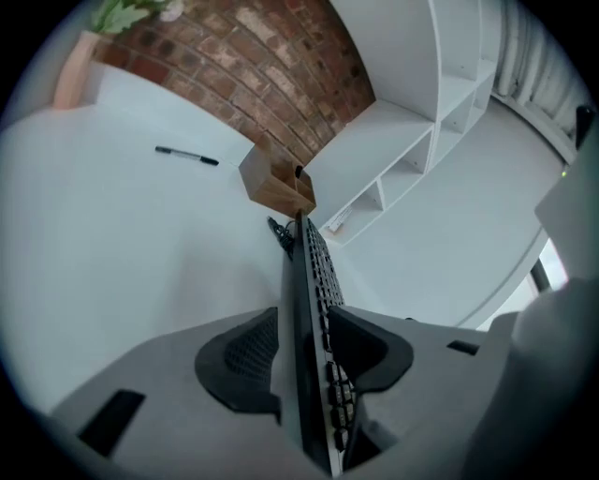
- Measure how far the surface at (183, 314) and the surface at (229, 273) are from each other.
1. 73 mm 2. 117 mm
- 1
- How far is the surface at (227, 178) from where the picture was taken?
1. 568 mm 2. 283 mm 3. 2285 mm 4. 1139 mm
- 2
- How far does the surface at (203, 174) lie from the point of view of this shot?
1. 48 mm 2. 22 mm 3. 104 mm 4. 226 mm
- 4
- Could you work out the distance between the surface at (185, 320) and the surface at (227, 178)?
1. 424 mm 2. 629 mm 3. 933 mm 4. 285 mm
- 4
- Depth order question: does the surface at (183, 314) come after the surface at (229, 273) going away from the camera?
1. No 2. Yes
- 1
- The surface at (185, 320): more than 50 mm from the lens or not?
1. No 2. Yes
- 2
